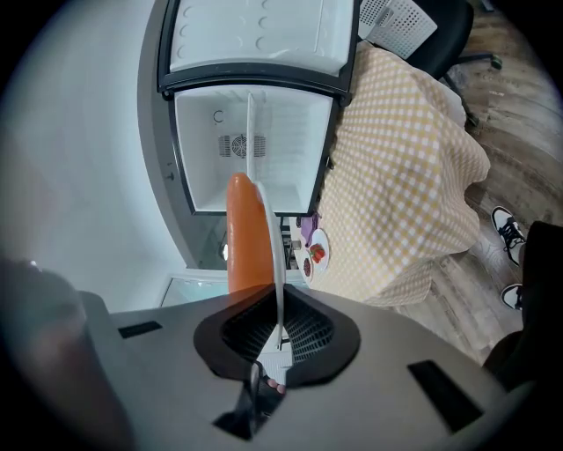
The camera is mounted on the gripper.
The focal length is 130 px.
checking depth order, the plate at (278, 256) or point (400, 167) nearer the camera?
Answer: The plate at (278, 256)
Work out how far point (242, 292) is from the camera's viewpoint. Round it.
Answer: 3 in
How far does the camera sit from the carrot at (247, 232)? Round it.
Answer: 4 in
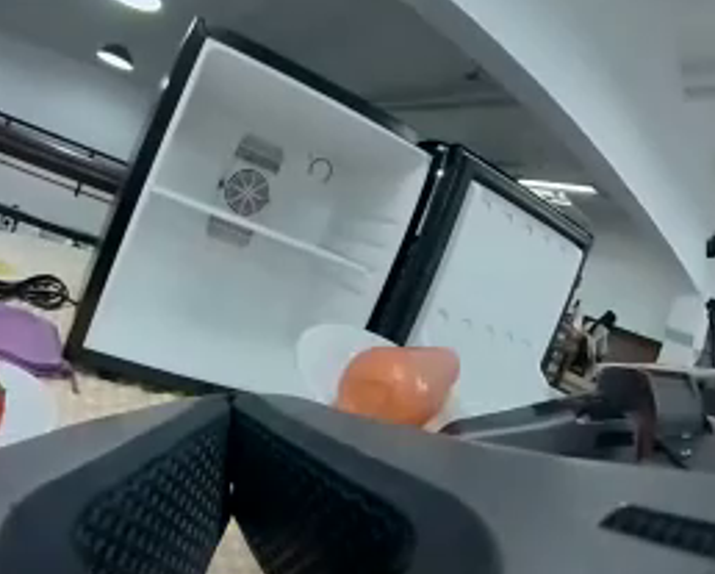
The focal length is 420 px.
checking depth order, point (270, 539) or point (148, 361) nearer the camera?
Answer: Point (270, 539)
Work out how far point (9, 103) is from the camera's viewpoint. Round it.
Answer: 138 in
How far does the camera sit from point (361, 198)? Round it.
Answer: 28 in
